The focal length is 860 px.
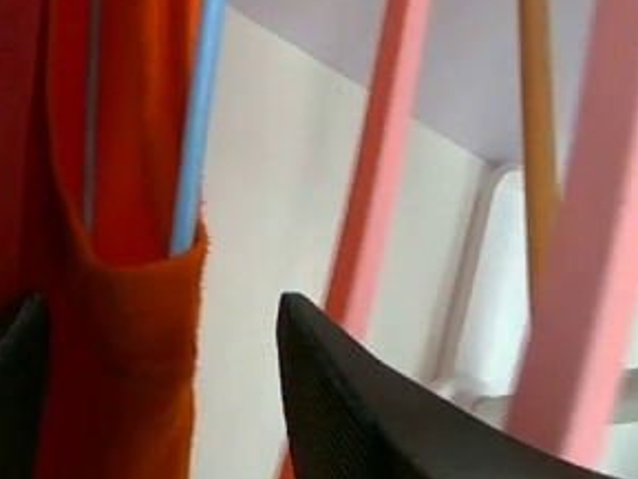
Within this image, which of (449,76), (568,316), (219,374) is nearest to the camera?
(568,316)

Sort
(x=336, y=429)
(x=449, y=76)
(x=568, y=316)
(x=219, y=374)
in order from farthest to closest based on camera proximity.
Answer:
(x=449, y=76) > (x=219, y=374) > (x=568, y=316) > (x=336, y=429)

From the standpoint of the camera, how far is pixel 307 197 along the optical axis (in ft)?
1.844

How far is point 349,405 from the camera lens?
9.8 cm

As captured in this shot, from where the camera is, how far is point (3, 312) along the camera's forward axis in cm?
12.8

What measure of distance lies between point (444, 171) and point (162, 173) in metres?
0.485

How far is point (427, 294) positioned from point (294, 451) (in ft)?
1.488

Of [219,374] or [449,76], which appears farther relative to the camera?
[449,76]

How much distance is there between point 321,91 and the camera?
592mm

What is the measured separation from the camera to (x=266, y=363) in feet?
1.687

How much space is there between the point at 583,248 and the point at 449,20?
0.419 m

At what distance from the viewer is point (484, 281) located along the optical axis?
582 mm

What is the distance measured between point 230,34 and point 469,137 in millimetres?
180

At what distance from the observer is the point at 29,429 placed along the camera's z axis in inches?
4.86

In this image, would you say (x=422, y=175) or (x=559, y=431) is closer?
(x=559, y=431)

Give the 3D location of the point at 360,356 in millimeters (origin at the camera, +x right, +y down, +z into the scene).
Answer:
(5, 15, 116)

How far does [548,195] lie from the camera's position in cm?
27.7

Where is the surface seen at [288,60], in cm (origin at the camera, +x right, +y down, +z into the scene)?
(-2.2, -12.2, 58.7)

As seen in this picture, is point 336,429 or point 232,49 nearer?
point 336,429

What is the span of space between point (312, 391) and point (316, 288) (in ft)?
1.402

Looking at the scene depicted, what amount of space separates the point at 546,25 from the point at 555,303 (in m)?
0.188

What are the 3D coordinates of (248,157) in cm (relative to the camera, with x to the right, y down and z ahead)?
(-4.6, -5.2, 55.0)

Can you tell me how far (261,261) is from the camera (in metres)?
0.533
